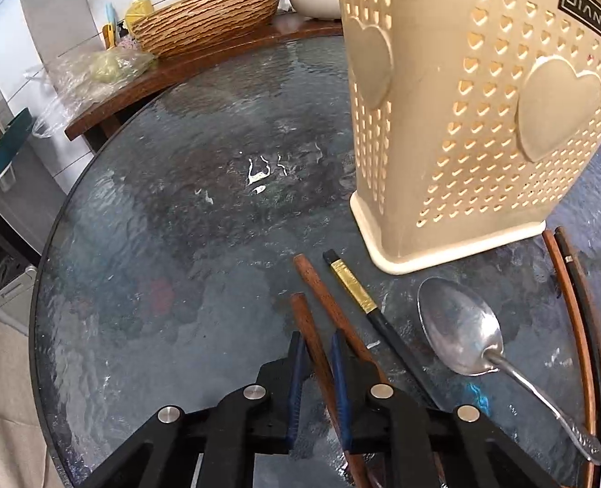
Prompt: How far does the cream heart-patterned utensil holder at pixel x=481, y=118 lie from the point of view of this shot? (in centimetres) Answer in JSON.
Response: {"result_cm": 6.5}

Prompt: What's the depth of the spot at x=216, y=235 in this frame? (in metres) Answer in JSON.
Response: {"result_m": 0.175}

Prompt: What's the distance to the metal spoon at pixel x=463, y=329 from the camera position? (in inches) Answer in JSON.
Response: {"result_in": 3.9}

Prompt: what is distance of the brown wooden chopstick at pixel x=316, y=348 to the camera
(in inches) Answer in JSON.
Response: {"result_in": 4.8}

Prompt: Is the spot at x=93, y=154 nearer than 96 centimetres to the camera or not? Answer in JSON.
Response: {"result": true}

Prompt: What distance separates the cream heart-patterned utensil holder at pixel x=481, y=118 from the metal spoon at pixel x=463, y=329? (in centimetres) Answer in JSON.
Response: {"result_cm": 8.3}

